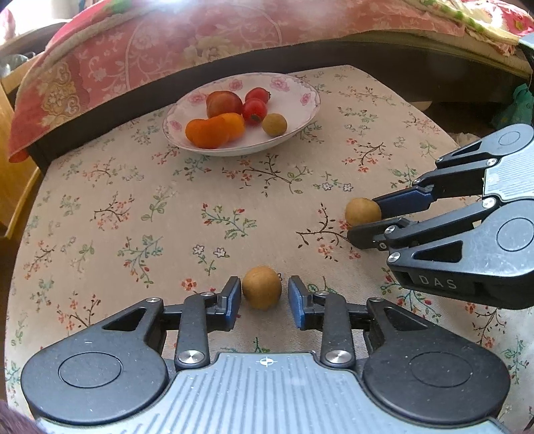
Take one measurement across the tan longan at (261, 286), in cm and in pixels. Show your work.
True size ≈ 2.8 cm
Edges: (251, 268), (272, 306)
Apparent size = sqrt((272 - 251)^2 + (306 - 268)^2) = 43 px
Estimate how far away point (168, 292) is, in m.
0.174
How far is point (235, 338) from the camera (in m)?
0.152
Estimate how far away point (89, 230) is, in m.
0.216
